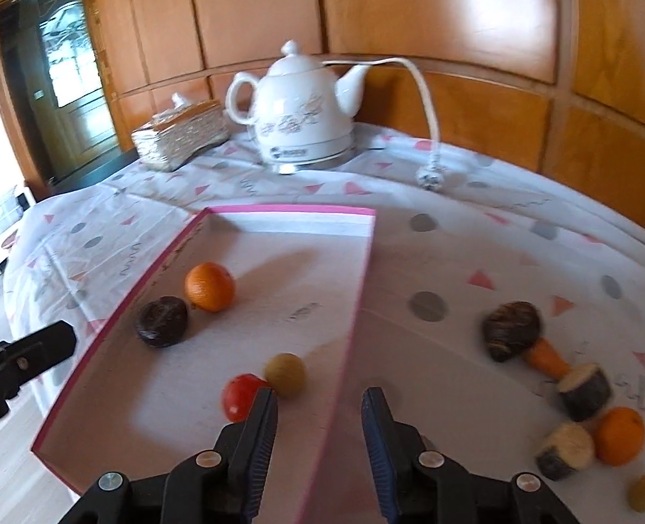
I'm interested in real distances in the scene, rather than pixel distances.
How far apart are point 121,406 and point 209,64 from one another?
793 millimetres

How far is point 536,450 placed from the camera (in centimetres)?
14.7

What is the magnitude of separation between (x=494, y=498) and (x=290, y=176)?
44.0 centimetres

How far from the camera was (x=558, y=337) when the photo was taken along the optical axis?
8.40 inches

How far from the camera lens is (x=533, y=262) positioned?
0.279m

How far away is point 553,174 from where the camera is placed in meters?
0.371

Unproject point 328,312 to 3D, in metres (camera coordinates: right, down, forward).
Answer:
(0.004, 0.038, 0.244)

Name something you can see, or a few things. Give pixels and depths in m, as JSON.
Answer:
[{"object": "tablecloth", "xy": [488, 234], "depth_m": 0.306}]

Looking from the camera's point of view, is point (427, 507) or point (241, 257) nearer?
point (427, 507)

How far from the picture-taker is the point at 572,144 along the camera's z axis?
1.079ft

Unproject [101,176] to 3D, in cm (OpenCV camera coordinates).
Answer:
(-54.0, -23.2, 67.0)

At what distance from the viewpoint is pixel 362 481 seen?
0.482 ft

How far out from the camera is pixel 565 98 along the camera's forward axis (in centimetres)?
30.5

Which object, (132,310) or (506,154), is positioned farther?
(506,154)

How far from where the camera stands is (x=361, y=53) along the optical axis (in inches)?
18.24

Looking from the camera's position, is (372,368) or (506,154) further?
(506,154)

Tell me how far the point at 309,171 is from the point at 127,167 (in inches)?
20.39

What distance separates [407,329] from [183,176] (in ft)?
1.513
